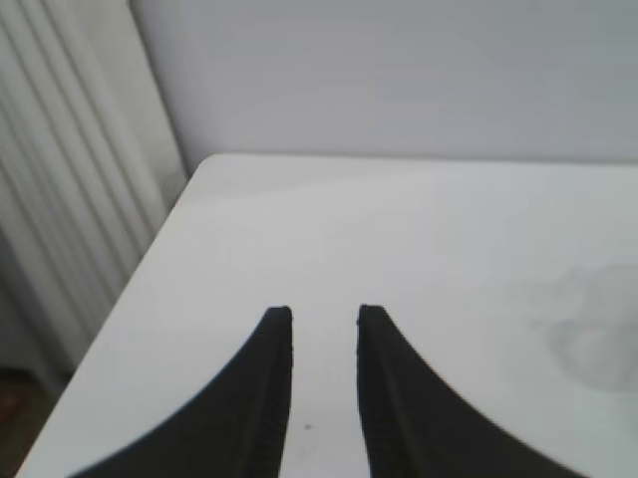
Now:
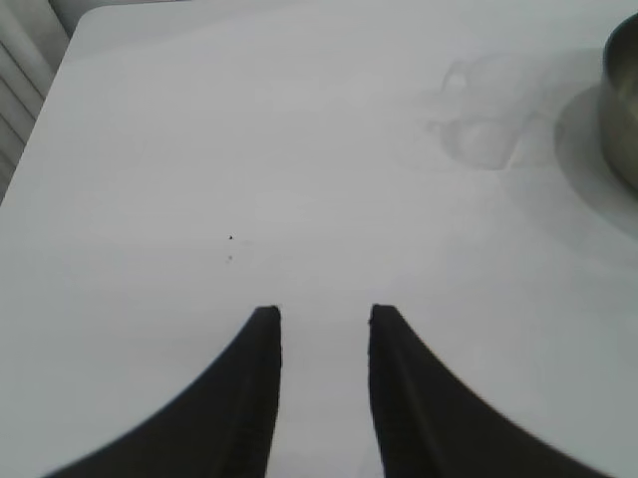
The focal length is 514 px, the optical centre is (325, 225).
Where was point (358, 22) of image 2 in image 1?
[463, 197]
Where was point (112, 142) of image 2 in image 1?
[208, 293]
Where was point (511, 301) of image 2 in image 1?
out of view
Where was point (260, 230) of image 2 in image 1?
[343, 419]
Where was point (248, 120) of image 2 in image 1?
[343, 288]
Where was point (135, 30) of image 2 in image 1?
[247, 182]
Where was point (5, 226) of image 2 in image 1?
[92, 370]
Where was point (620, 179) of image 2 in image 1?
out of view
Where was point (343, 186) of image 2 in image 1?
hidden
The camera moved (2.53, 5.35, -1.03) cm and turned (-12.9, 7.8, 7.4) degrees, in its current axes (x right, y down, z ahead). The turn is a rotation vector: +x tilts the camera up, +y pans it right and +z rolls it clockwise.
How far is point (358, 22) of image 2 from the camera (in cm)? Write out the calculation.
In image 1: (463, 197)
Lens distortion: small
With the camera's turn undone = (463, 197) rotated by (12.9, -7.8, -7.4) degrees = (382, 66)
Parallax in y = 66 - 22 = 44 px
Pixels from centre = 66 - 225 = -159 px
Depth = (focal length · move down - pixels from centre · move ahead) / parallax = (514 · 5.35 - (-159) · (-1.03)) / 44 = (2749.9 - 163.77) / 44 = 2586.13 / 44 = 58.8 cm
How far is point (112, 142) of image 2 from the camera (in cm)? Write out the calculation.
In image 1: (208, 293)
Lens distortion: small
With the camera's turn undone = (208, 293) rotated by (12.9, -7.8, -7.4) degrees = (135, 197)
Parallax in y = 197 - 142 = 55 px
Pixels from centre = 197 - 225 = -28 px
Depth = (focal length · move down - pixels from centre · move ahead) / parallax = (514 · 5.35 - (-28) · (-1.03)) / 55 = (2749.9 - 28.84) / 55 = 2721.06 / 55 = 49.5 cm
